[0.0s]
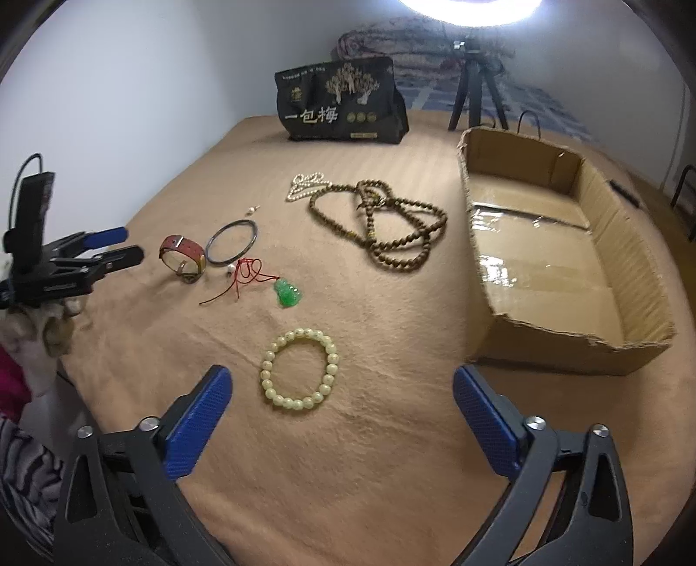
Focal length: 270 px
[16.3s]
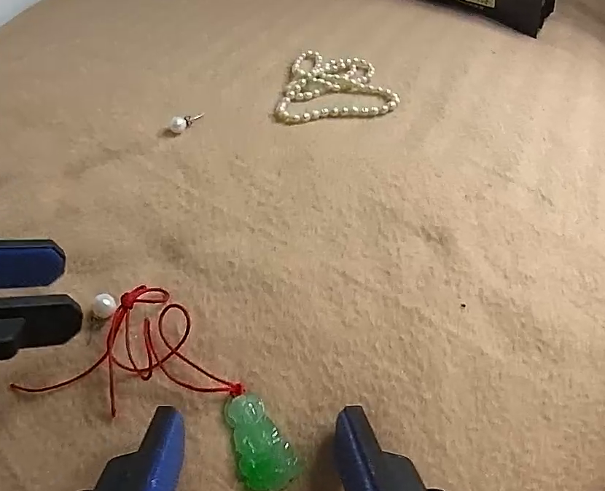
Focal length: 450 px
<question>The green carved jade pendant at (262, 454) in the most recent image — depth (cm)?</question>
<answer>Roughly 11.7 centimetres</answer>
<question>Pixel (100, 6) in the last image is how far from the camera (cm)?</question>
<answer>Roughly 34.0 centimetres</answer>
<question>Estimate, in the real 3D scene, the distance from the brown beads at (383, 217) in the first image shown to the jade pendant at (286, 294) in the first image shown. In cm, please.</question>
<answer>Roughly 12.5 centimetres</answer>
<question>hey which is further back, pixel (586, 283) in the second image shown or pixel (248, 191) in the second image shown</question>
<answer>Pixel (248, 191) in the second image shown</answer>
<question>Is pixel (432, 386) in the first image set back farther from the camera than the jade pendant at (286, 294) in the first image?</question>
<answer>Nope</answer>
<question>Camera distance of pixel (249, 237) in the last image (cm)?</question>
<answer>Roughly 16.5 centimetres</answer>
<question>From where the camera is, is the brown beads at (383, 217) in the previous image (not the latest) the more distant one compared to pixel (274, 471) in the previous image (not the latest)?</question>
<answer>Yep</answer>
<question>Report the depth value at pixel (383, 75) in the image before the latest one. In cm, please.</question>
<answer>Roughly 30.5 centimetres</answer>
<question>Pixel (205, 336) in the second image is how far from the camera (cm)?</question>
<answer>Roughly 14.2 centimetres</answer>
